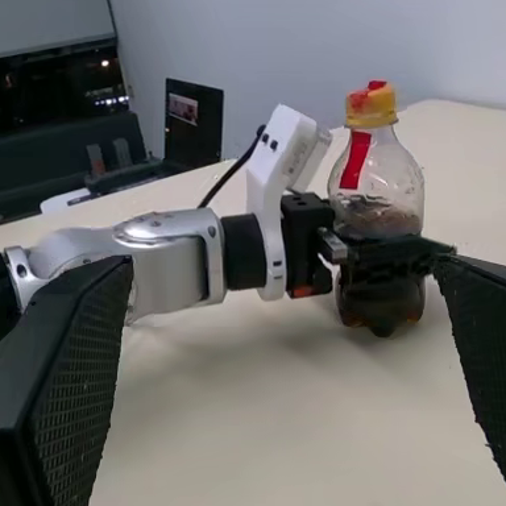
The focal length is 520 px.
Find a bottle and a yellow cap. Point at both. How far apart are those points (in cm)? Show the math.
Bottle: pixel (377, 187), depth ≈ 30.9 cm
Yellow cap: pixel (372, 108), depth ≈ 30.1 cm
Gap across the image ≈ 4.5 cm
Depth gap = 30.9 - 30.1 = 0.8 cm
Total distance = sqrt(gap across the image^2 + depth gap^2) = sqrt(4.5^2 + 0.8^2) = 4.6 cm
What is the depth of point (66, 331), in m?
0.070
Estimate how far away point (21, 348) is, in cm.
6.7
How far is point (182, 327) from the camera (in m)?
0.382
